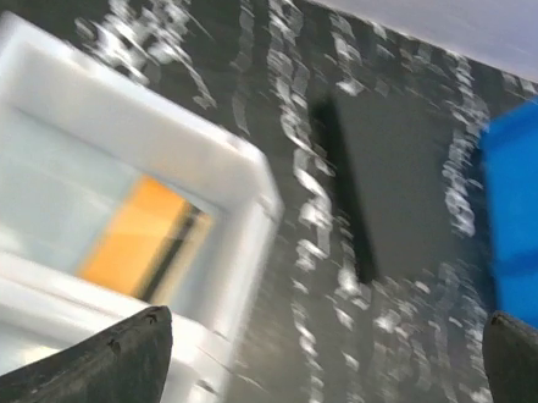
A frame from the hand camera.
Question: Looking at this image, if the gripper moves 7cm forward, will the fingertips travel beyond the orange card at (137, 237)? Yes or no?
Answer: No.

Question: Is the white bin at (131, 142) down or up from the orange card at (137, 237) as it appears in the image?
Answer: Up.

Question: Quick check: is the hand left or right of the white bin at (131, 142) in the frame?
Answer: Right.

